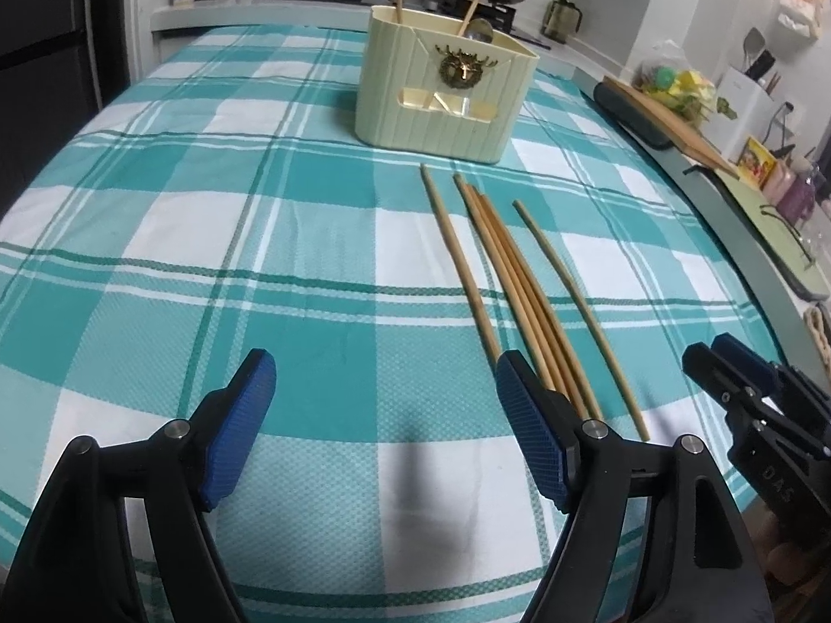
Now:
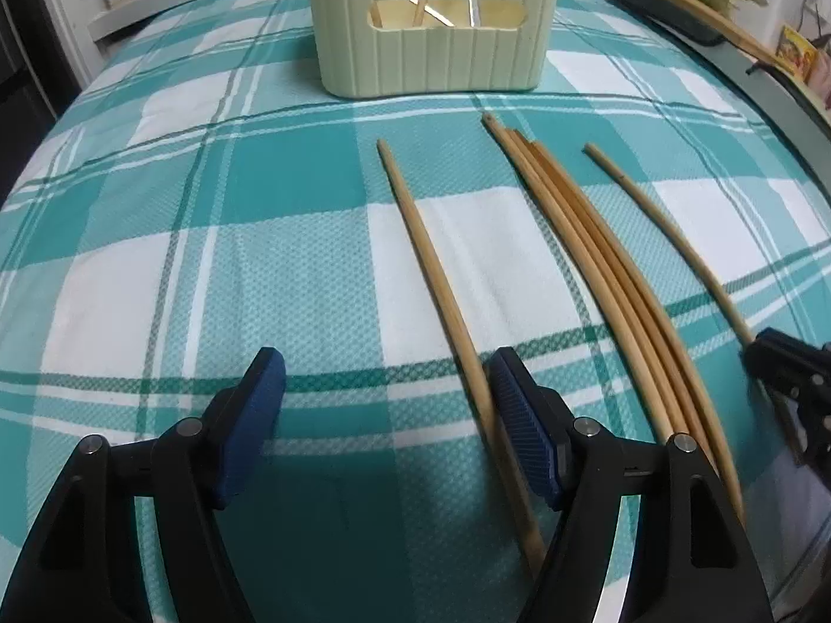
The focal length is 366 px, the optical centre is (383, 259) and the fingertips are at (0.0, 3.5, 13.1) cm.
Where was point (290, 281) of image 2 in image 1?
[325, 238]
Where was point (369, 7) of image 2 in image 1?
[399, 90]
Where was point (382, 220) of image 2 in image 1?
[383, 218]
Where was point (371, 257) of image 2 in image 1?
[375, 235]
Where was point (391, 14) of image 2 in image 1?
[411, 96]
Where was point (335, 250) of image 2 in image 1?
[354, 227]
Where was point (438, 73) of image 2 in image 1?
[431, 141]
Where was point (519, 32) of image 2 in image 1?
[491, 124]
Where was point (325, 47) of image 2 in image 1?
[365, 109]
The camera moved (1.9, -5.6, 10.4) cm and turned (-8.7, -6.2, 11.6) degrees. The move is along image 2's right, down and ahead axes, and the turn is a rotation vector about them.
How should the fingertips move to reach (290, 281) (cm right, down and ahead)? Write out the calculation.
Same point in image 1: (325, 238)
Lens distortion: small
With the camera's turn undone = (325, 238) rotated by (8.7, 6.2, -11.6) degrees = (356, 191)
Disparity in y = 191 - 281 = -90 px
Pixels from centre = 191 - 259 = -68 px
Depth = (focal length * move down - pixels from centre * move ahead) / disparity = (366 * (-5.6) - (-68) * 10.4) / (-90) = (-2049.6 - (-707.2)) / (-90) = -1342.4 / (-90) = 14.9 cm
Right of the camera = (x - centre x) * depth / focal length = (290 - 383) * 14.9 / 366 = -3.8 cm
Down from the camera = (y - centre y) * depth / focal length = (281 - 259) * 14.9 / 366 = 0.9 cm
From the fingertips = (right, down, depth) - fingertips = (-3.8, 0.9, 14.9) - (0.0, 3.5, 13.1) = (-3.8, -2.6, 1.8) cm
Would closing now pinch that exact spot? no
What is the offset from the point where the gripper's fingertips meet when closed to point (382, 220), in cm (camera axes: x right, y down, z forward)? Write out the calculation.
Same point in image 1: (383, 218)
Lens distortion: small
With the camera's turn undone = (383, 218) rotated by (8.7, 6.2, -11.6) degrees = (409, 157)
Disparity in y = 157 - 220 = -63 px
Pixels from centre = 157 - 259 = -102 px
Depth = (focal length * move down - pixels from centre * move ahead) / disparity = (366 * (-5.6) - (-102) * 10.4) / (-63) = (-2049.6 - (-1060.8)) / (-63) = -988.8 / (-63) = 15.7 cm
Right of the camera = (x - centre x) * depth / focal length = (382 - 383) * 15.7 / 366 = 0.0 cm
Down from the camera = (y - centre y) * depth / focal length = (220 - 259) * 15.7 / 366 = -1.7 cm
From the fingertips = (right, down, depth) - fingertips = (0.0, -1.7, 15.7) - (0.0, 3.5, 13.1) = (0.0, -5.2, 2.6) cm
Would closing now pinch that exact spot? no
